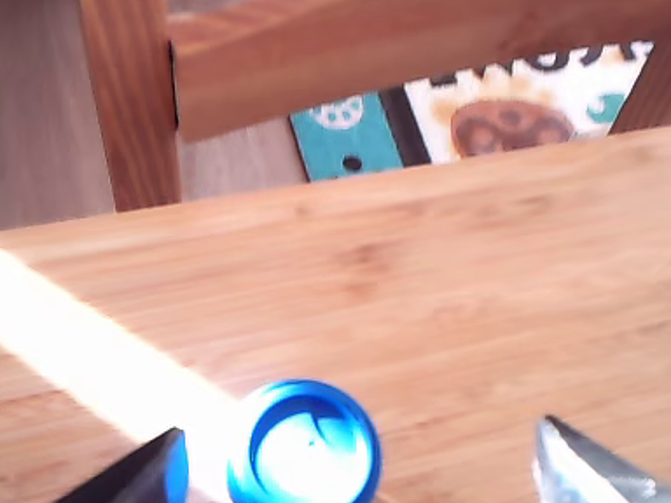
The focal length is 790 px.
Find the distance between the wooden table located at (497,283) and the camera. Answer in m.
0.262 m

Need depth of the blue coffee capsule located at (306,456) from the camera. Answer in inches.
6.9 in

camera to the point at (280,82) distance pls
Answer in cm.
34.5 cm

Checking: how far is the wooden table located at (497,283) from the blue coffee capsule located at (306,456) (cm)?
11.1 cm

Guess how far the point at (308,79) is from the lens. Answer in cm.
34.9 cm

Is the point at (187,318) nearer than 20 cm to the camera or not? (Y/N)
N

